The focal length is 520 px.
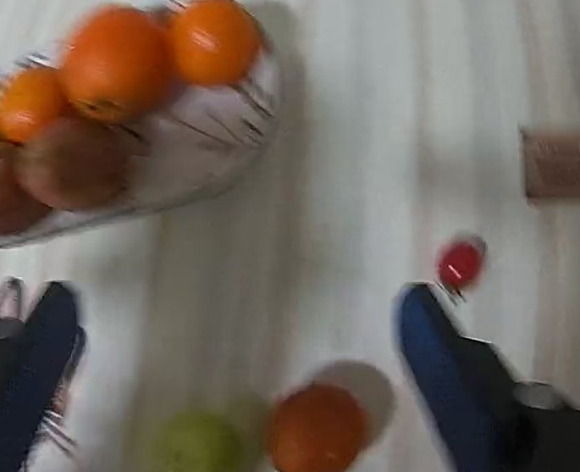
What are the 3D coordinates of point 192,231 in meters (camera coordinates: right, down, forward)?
(-0.063, -0.002, 0.339)

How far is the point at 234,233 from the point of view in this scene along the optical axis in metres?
0.333

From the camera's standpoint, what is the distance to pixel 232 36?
0.982 feet

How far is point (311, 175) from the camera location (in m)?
0.331

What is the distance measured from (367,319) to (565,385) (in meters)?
0.128

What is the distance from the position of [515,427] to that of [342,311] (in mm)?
233

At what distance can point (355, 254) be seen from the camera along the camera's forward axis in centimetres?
31.4

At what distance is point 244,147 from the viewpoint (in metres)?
0.319

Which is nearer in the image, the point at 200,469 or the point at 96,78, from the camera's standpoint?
the point at 200,469

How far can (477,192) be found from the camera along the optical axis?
1.004 ft

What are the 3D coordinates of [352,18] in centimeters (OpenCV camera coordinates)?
(4.7, -15.2, 34.8)

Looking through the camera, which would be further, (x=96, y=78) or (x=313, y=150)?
(x=313, y=150)

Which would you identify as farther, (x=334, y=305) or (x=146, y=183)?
(x=146, y=183)

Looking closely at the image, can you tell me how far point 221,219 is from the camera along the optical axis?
13.26 inches

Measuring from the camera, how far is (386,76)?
13.15 inches

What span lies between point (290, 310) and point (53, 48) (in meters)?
0.304

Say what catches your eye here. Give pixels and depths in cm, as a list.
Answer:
- loose green apple (199,455): 25.5 cm
- oval patterned fruit plate (216,154): 33.5 cm
- brown card (576,167): 29.4 cm
- loose orange (317,431): 24.8 cm

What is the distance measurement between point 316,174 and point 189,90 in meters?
0.110
